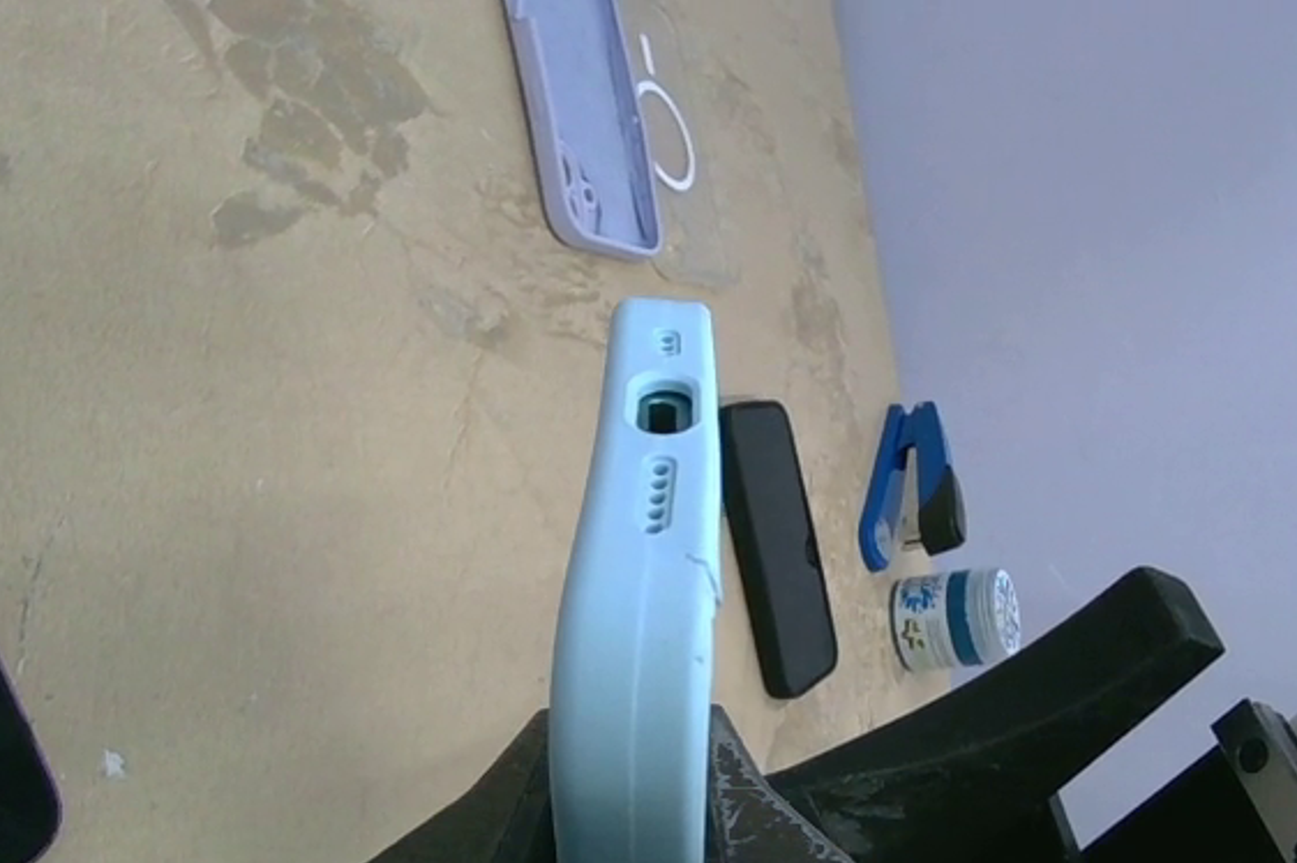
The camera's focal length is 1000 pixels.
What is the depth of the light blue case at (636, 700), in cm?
8.1
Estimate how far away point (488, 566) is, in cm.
33.8
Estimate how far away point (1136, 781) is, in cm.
71.5
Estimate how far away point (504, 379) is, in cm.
36.1
